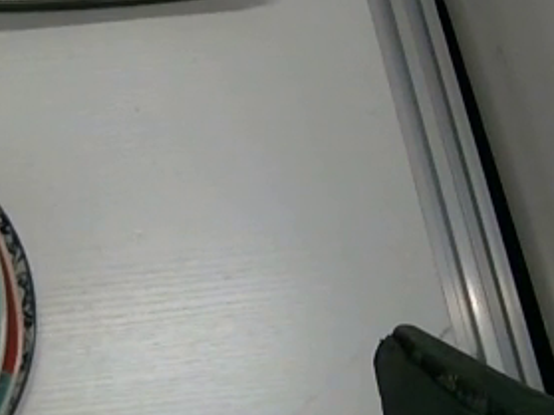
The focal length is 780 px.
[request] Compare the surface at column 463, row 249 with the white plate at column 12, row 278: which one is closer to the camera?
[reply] The white plate at column 12, row 278.
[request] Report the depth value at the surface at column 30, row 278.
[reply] 0.391 metres.
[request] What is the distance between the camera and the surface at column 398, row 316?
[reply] 0.461 metres.
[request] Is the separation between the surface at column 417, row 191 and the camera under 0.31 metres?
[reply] No.
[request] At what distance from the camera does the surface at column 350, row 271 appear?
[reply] 0.462 metres.
